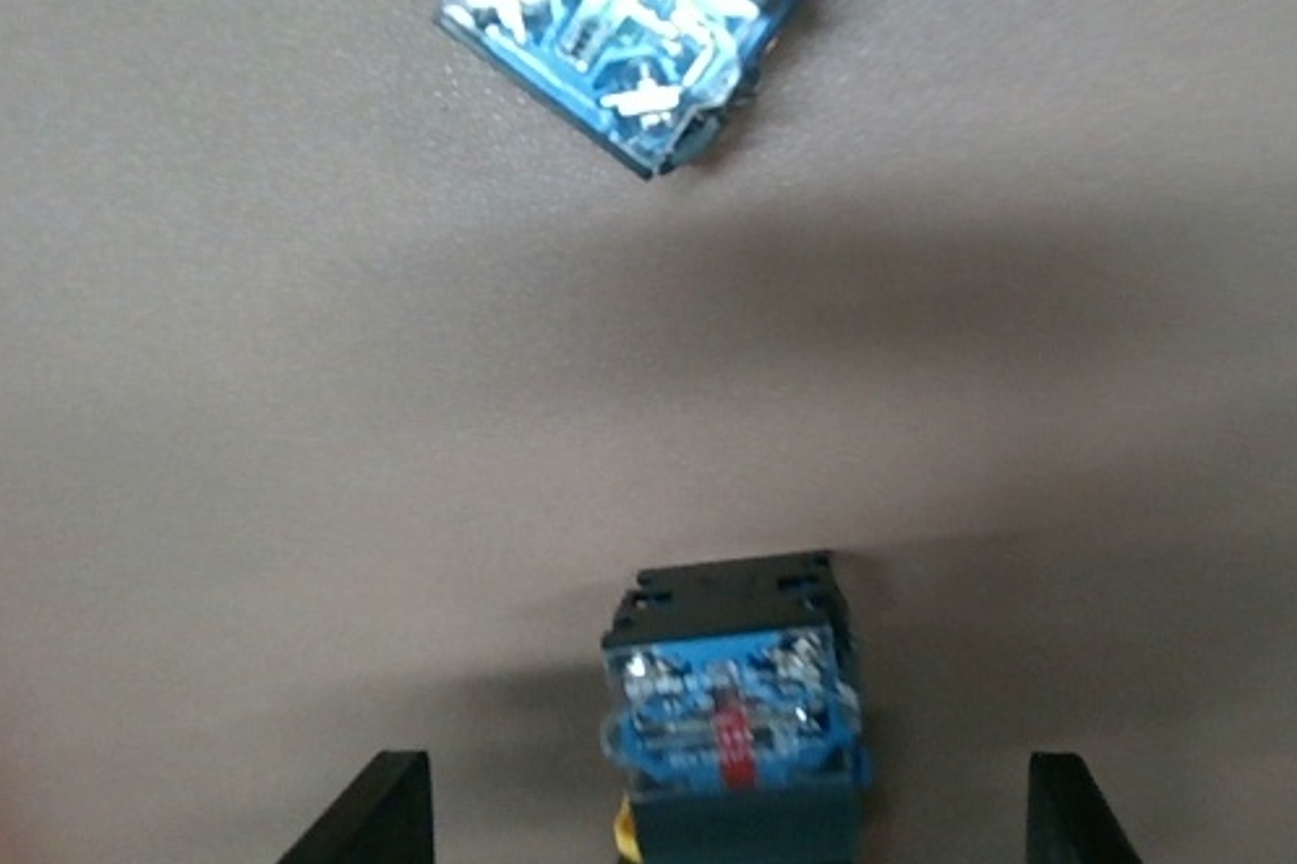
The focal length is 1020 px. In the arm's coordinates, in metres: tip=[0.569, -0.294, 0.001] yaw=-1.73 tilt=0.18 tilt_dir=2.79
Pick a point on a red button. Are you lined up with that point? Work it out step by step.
Red button: pixel (737, 760)
Spot straight below the gripper: (732, 774)
Error right in the image ~ 0.002 m
Error up in the image ~ 0.012 m
Image right, in the arm's axes = (cos(yaw), sin(yaw)) = (cos(-1.73), sin(-1.73)) = (-0.159, -0.987)
Image up, in the arm's axes = (-sin(yaw), cos(yaw)) = (0.987, -0.159)
Move = error right * image right + error up * image up = 0.002 * (-0.159, -0.987) + 0.012 * (0.987, -0.159) = (0.012, -0.004) m
Target = tip + move = (0.569, -0.294) + (0.012, -0.004) = (0.581, -0.298) m
Length of the move = sqrt(0.012**2 + (-0.004)**2) = 0.013 m
Lined up (within 0.02 m)? 0.013 < 0.02, so yes
